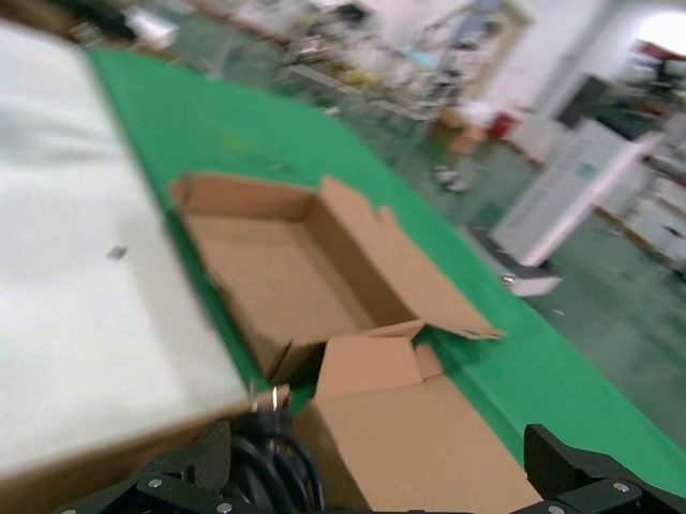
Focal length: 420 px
The spot at pixel (591, 281) vs the empty box at pixel (291, 269), which is nearer the lens? Answer in a sentence.
In this photo, of the spot at pixel (591, 281) and the empty box at pixel (291, 269), the one closer to the camera is the empty box at pixel (291, 269).

Please verify whether the lens is less than 3 metres from the spot at pixel (630, 155).
Yes.

Compute the depth of the spot at pixel (428, 446) in camera coordinates. Give it in meters. Answer in a sentence.
Relative to the camera, the spot at pixel (428, 446) sits at a depth of 0.38 metres.

How much more distant from the viewpoint is the spot at pixel (573, 103) than the spot at pixel (200, 290), in meters? Answer in a sentence.
Measured from the camera, the spot at pixel (573, 103) sits behind the spot at pixel (200, 290) by 5.47 metres.

Estimate the camera's range to the spot at pixel (486, 115). Give it in meters. Answer in a sentence.
In camera coordinates, the spot at pixel (486, 115) has a depth of 5.58 metres.

Determine whether the spot at pixel (423, 296) is positioned at a distance of less than 1.1 metres from the camera.
Yes.

I'm wondering how far the spot at pixel (591, 281) is from the spot at pixel (630, 155). Give it in meters. Answer in a sentence.
Between the spot at pixel (630, 155) and the spot at pixel (591, 281), the distance is 2.09 metres.

